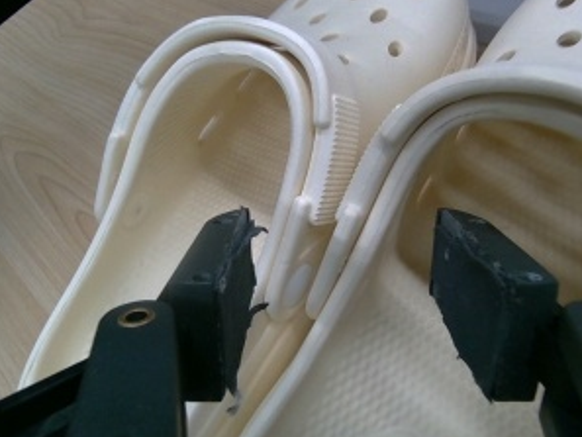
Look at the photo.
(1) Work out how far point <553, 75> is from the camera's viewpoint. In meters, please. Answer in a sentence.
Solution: Seen from the camera, point <553, 75> lies at a depth of 0.076 m.
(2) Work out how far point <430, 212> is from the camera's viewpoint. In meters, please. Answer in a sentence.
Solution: Seen from the camera, point <430, 212> lies at a depth of 0.186 m.
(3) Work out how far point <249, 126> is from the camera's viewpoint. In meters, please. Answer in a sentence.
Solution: Seen from the camera, point <249, 126> lies at a depth of 0.213 m.
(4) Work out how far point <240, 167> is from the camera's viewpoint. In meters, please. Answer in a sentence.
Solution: Seen from the camera, point <240, 167> lies at a depth of 0.215 m.
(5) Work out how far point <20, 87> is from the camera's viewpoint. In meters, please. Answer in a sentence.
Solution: Seen from the camera, point <20, 87> lies at a depth of 0.343 m.
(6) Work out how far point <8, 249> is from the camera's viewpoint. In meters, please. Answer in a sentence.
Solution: Seen from the camera, point <8, 249> lies at a depth of 0.258 m.
